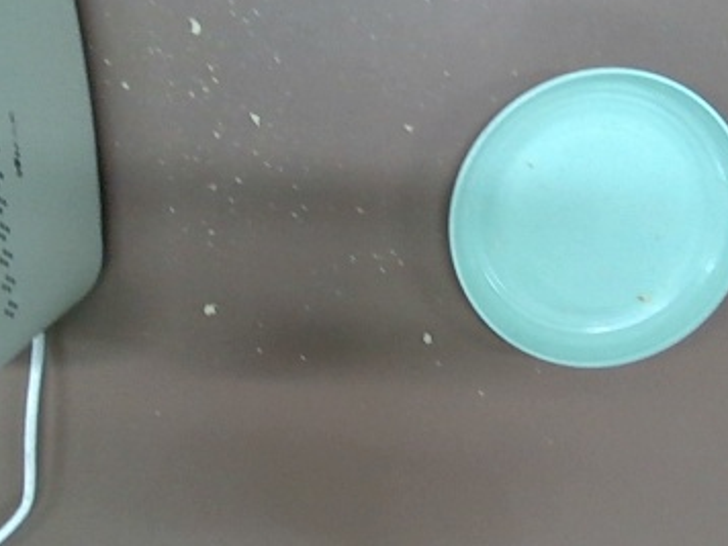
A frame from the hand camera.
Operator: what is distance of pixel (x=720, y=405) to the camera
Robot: 56.5 cm.
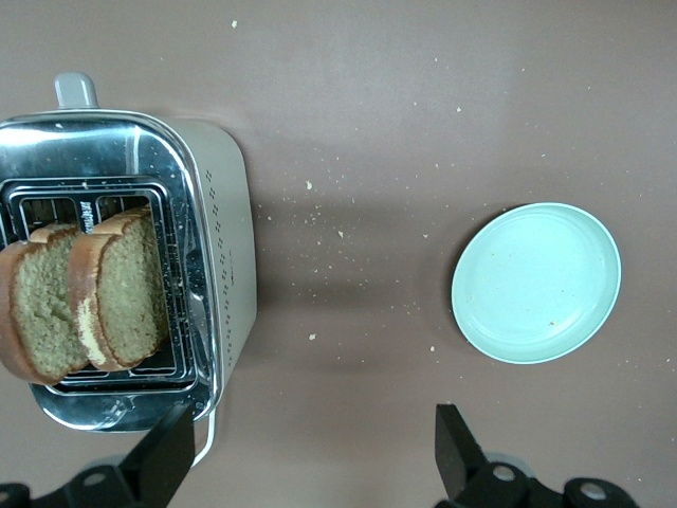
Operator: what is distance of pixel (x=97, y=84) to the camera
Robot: 42.4 cm.
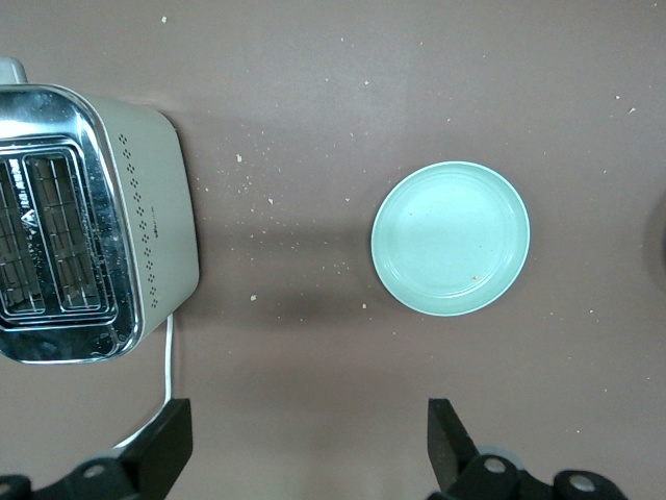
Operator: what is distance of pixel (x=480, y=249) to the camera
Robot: 52.7 cm.
